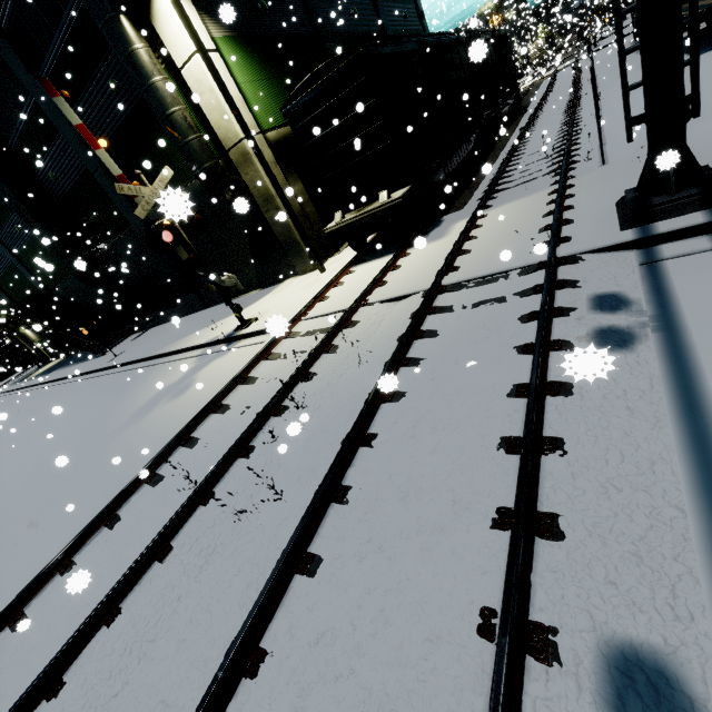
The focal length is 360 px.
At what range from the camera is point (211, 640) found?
10.9 feet

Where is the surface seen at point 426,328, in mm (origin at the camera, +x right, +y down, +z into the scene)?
(1231, -475, 6203)

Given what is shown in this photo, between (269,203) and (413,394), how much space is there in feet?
35.5

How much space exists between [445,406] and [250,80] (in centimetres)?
1409

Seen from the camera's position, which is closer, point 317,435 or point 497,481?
point 497,481

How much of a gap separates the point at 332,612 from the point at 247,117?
14086 millimetres

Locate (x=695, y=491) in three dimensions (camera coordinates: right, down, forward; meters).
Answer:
(2.58, 1.03, 2.70)

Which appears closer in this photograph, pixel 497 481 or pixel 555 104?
pixel 497 481

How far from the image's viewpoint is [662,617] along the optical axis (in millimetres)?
2176

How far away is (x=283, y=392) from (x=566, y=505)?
4.82m

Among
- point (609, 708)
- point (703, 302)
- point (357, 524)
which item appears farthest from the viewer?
point (703, 302)

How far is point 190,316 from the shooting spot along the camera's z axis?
19203 mm

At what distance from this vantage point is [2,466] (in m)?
12.9

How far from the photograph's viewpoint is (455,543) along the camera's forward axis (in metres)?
3.02

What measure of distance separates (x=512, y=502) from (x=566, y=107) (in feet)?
74.4

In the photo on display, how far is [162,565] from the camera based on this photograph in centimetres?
455

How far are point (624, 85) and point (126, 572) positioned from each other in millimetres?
9763

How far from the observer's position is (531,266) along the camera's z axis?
622cm

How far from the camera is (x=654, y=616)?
85.9 inches

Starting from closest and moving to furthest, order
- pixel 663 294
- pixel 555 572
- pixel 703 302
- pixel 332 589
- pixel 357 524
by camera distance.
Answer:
pixel 555 572 → pixel 332 589 → pixel 357 524 → pixel 703 302 → pixel 663 294

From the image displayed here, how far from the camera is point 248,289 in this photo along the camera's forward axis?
55.1 ft

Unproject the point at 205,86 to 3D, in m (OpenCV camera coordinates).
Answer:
(-4.77, -8.53, 11.26)

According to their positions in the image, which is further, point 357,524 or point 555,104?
point 555,104
